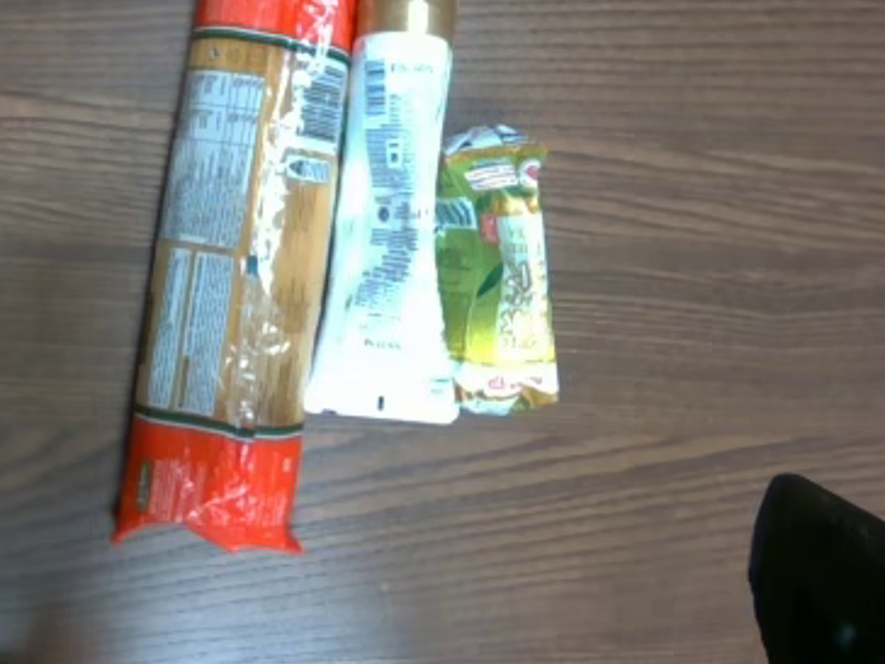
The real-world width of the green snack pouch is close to 5.0 cm.
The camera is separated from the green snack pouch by 37.4 cm.
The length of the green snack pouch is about 13.9 cm.
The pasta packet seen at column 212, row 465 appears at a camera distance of 36.0 cm.
